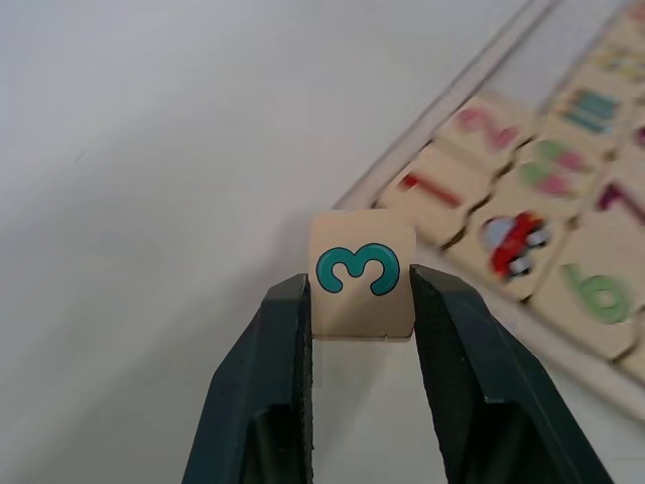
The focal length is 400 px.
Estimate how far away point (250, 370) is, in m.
0.065
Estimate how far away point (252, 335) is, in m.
0.072
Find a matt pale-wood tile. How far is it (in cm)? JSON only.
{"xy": [363, 289], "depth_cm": 9.6}
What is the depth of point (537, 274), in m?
0.124
